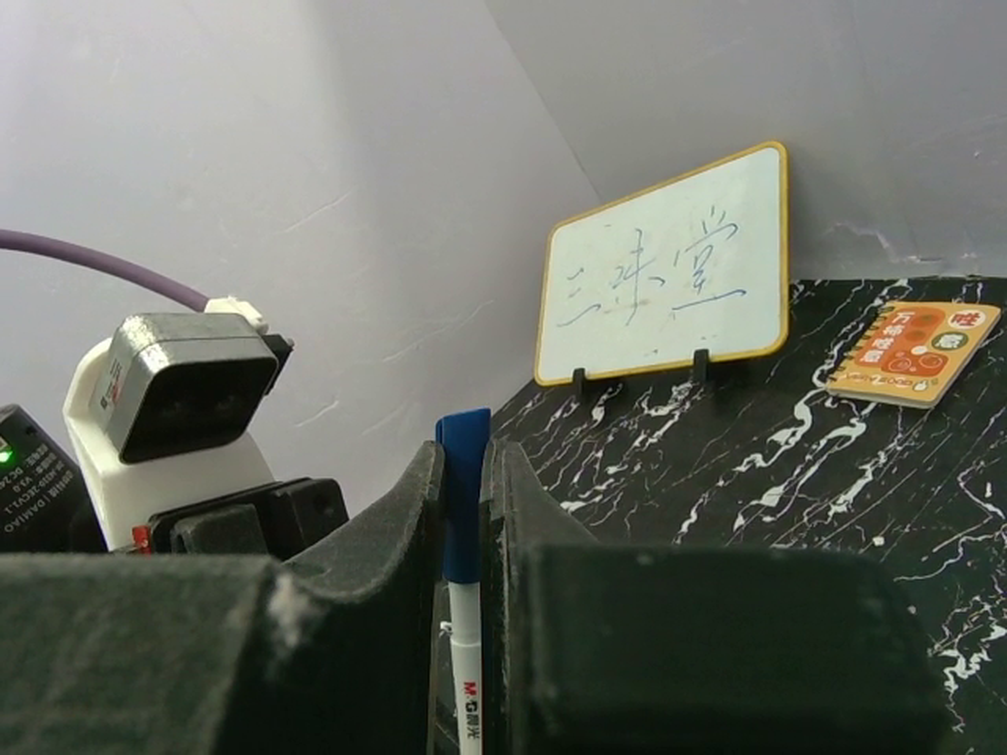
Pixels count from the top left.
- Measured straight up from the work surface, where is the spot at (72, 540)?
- Its height is 29.0 centimeters.
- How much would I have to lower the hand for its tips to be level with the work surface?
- The tips are 26.4 centimeters up.
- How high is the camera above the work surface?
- The camera is at 32.9 centimeters.
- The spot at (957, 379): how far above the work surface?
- Its height is 0.0 centimeters.
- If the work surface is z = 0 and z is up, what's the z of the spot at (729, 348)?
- Its height is 3.2 centimeters.
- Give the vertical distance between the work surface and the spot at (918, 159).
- It's 9.4 centimeters up.
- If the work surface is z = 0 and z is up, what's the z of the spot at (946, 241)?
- Its height is 1.9 centimeters.
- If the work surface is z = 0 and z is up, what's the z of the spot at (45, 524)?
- It's 30.0 centimeters up.
